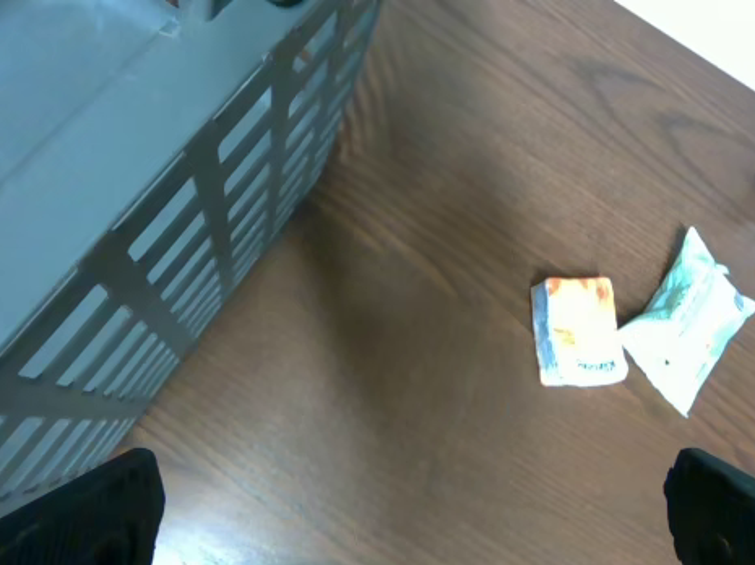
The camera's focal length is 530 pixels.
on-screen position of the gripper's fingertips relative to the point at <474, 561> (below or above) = above
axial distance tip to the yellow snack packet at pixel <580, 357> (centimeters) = 23
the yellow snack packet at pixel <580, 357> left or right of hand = right
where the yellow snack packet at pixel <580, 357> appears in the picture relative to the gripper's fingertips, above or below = above
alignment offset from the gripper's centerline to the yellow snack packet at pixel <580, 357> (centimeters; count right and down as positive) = [12, 13]
